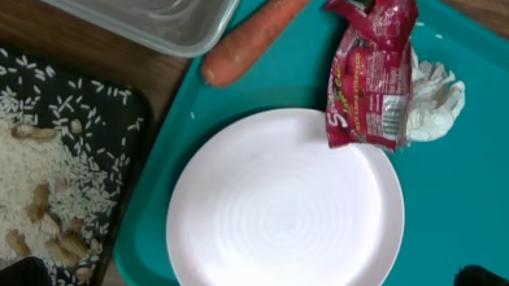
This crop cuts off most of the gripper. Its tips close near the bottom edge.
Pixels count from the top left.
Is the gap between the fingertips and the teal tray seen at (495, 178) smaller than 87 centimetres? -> yes
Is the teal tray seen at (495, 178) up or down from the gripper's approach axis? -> down
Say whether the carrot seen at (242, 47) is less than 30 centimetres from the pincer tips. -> yes
